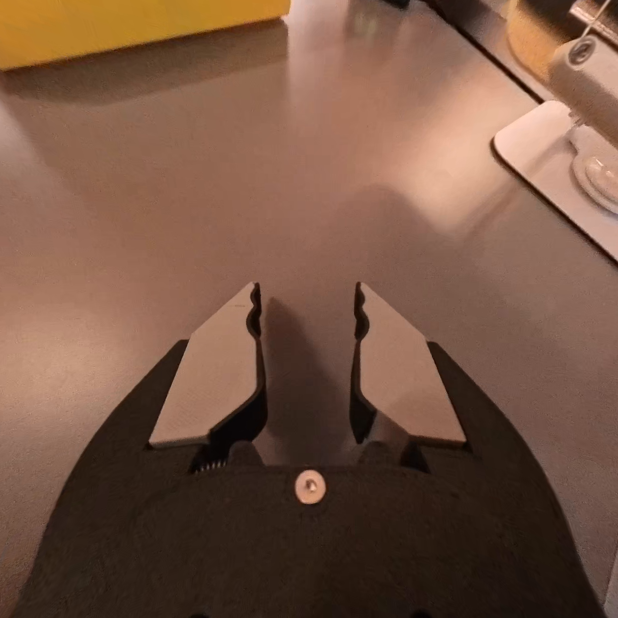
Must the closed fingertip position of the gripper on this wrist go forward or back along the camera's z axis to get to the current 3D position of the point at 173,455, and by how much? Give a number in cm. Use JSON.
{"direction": "back", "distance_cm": 9.4}

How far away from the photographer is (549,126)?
293 millimetres

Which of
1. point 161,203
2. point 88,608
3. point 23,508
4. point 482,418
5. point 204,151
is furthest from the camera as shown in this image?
point 204,151

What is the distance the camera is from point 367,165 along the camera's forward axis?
22.7cm

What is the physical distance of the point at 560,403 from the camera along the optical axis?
0.590ft

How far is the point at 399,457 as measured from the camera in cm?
6.6

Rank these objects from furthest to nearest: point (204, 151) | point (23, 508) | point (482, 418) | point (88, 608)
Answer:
point (204, 151) > point (23, 508) > point (482, 418) > point (88, 608)

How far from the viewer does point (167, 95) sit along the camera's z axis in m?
0.21

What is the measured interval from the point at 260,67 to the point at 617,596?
1.491 feet

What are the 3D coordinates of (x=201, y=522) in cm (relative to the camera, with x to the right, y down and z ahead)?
(-1.9, 3.7, 4.5)

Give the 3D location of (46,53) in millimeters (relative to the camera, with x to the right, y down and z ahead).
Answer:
(-195, -189, 192)

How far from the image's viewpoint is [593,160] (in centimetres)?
27.2

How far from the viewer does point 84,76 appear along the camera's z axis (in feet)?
0.67

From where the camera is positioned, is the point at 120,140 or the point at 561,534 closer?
the point at 561,534

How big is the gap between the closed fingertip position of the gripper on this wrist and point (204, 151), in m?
0.14

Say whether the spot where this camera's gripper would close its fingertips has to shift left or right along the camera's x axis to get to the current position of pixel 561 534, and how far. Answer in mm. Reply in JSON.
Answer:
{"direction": "right", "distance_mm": 47}

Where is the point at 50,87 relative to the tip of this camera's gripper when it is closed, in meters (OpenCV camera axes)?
(-0.193, -0.151, 0.041)

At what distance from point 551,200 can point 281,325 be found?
289mm

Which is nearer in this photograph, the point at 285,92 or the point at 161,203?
the point at 161,203

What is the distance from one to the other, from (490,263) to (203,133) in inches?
10.00

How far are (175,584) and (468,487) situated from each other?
0.06m

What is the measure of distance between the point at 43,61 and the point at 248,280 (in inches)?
9.15

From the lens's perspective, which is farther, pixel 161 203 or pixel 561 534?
pixel 161 203

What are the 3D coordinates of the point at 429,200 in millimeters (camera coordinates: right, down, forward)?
(104, -94, 225)

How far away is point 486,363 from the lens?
0.591ft

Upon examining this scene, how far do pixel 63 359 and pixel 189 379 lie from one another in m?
0.11

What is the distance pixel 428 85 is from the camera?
286mm
